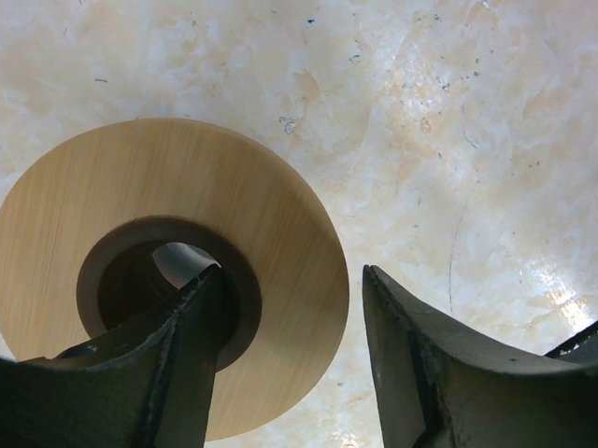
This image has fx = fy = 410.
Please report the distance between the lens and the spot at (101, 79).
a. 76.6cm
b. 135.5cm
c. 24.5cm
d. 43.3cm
c
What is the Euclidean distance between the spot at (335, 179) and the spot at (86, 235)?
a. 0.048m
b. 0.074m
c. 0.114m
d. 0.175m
d
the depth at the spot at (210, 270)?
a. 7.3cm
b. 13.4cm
b
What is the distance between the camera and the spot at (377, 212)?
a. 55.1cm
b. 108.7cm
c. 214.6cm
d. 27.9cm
d
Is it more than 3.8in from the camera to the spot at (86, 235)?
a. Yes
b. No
a
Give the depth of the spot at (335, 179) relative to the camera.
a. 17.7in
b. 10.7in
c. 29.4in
b
